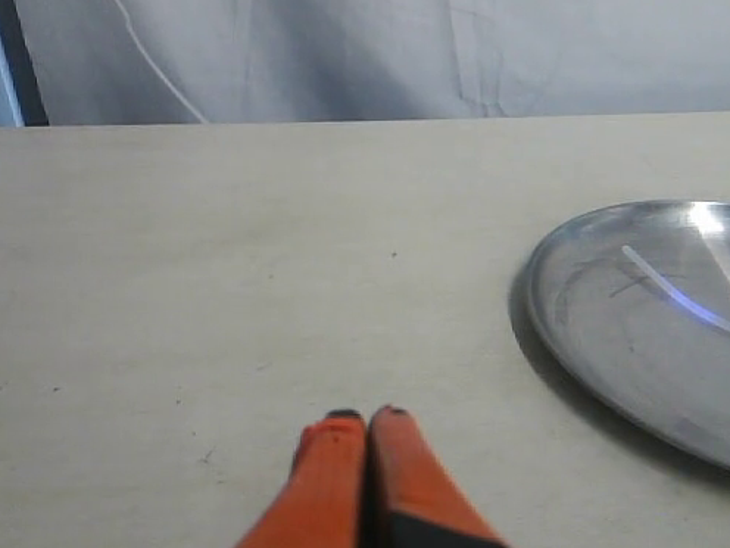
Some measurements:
(1) Please report the distance between the lens and the spot at (x=202, y=525).
Solution: Approximately 31 cm.
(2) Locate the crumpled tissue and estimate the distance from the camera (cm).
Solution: This photo doesn't show any crumpled tissue.
(3) How far from the spot at (x=36, y=389) is the plate @ (x=580, y=343)?
Solution: It's about 29 cm.
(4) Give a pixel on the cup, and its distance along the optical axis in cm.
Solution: This photo doesn't show any cup.
(5) Need depth of the spot at (x=602, y=460) from the camera.
Solution: Approximately 34 cm.
